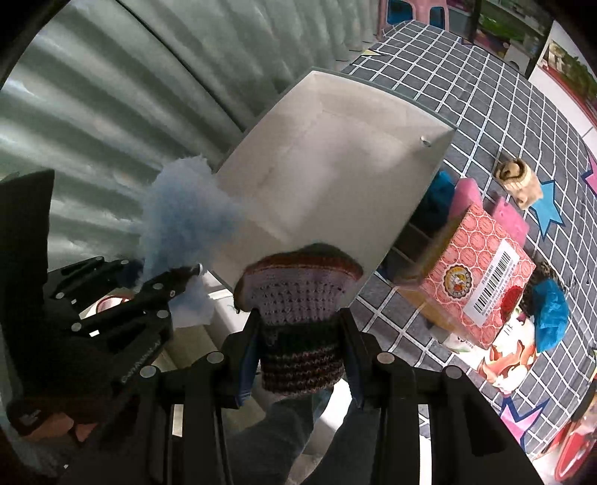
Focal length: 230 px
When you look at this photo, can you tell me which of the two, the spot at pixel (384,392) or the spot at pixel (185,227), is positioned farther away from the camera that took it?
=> the spot at pixel (185,227)
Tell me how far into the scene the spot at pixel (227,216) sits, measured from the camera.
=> approximately 13.1 centimeters
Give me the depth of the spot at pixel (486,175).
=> approximately 24.9 centimeters
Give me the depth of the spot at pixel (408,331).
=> approximately 25.8 centimeters
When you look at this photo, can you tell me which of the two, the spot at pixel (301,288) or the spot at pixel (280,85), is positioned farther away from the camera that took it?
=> the spot at pixel (280,85)
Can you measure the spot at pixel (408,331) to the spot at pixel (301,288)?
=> approximately 22.7 centimeters
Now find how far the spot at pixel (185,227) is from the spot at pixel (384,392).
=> approximately 13.5 centimeters
